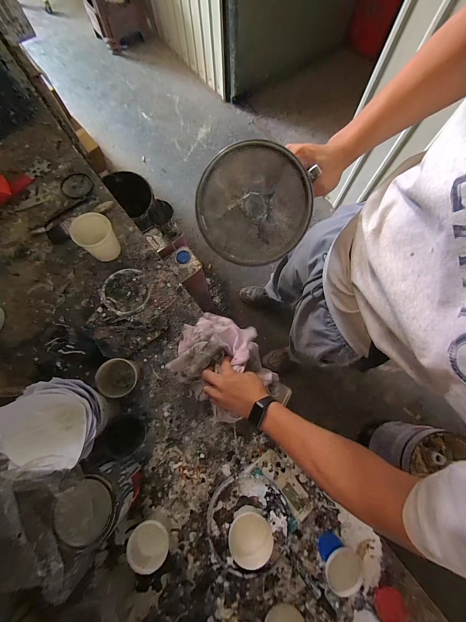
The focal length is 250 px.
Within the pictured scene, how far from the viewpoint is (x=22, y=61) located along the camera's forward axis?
777mm

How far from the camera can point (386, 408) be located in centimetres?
111.4

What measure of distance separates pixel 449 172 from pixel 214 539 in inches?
24.67

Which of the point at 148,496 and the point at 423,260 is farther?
the point at 148,496

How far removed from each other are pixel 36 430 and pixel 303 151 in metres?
0.598

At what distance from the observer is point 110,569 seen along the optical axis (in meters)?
0.468

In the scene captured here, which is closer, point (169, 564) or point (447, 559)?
point (447, 559)

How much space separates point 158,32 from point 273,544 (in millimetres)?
2770

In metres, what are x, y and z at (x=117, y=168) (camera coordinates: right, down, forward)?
(-0.721, -0.890, 1.544)

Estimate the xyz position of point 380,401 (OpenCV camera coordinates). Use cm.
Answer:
(67.2, 41.4, 112.6)

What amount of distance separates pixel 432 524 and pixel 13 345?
0.799 m

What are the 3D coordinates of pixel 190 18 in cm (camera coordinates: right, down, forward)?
(-25.4, -173.3, 146.6)

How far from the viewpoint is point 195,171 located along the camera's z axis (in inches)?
57.17

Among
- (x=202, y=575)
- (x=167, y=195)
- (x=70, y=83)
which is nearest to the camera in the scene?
(x=202, y=575)

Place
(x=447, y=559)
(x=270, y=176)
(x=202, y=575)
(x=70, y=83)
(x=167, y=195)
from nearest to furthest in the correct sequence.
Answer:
(x=270, y=176)
(x=447, y=559)
(x=202, y=575)
(x=167, y=195)
(x=70, y=83)

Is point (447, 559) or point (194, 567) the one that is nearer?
point (447, 559)

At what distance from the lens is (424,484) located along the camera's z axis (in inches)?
10.31

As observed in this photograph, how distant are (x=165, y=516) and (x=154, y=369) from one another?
11.38 inches

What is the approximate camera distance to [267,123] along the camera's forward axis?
1.643 meters

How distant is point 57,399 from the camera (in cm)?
41.8

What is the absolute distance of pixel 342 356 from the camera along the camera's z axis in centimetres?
52.0

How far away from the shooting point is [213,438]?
1.770 ft

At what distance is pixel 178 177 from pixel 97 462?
58.10 inches
